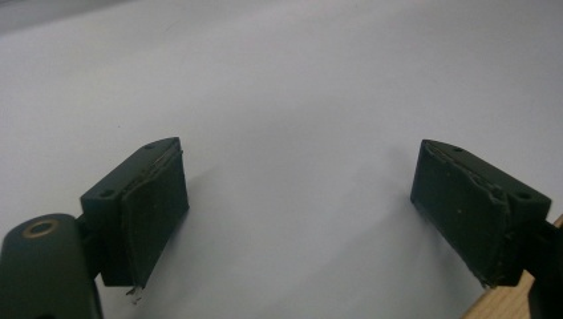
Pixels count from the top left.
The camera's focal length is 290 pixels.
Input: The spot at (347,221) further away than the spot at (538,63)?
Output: No.
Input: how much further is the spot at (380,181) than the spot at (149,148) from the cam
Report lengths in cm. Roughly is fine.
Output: About 3 cm.
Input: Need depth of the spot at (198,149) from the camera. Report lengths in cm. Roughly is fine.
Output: About 11 cm.
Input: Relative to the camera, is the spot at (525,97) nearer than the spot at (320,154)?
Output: No.
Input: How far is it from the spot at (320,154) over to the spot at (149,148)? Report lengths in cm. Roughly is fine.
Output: About 6 cm.
